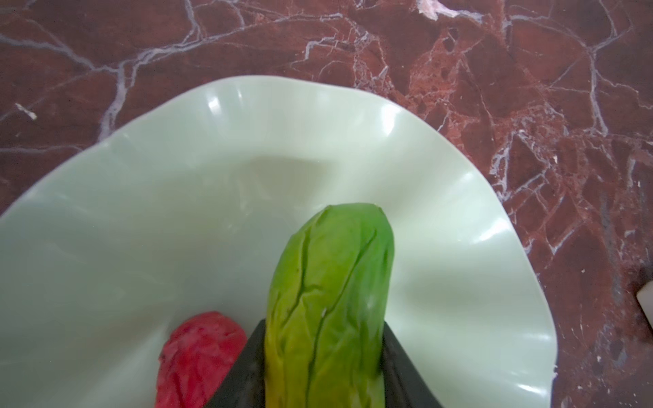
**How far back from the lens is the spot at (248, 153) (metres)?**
0.104

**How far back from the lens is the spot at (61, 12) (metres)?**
0.135

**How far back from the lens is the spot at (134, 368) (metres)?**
0.106

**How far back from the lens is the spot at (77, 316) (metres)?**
0.086

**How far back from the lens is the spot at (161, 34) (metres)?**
0.145

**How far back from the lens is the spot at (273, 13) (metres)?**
0.162

